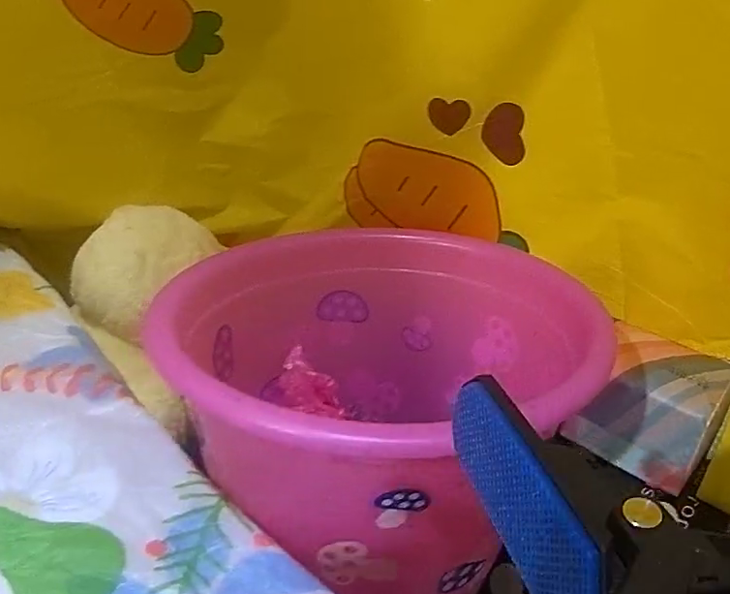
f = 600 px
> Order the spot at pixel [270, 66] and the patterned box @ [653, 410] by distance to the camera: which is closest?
the patterned box @ [653, 410]
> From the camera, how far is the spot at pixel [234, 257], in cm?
37.1 cm
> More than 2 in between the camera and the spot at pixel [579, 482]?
yes
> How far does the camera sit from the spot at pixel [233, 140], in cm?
62.3 cm
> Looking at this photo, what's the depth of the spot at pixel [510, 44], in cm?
42.5 cm
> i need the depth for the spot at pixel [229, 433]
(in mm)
249 mm
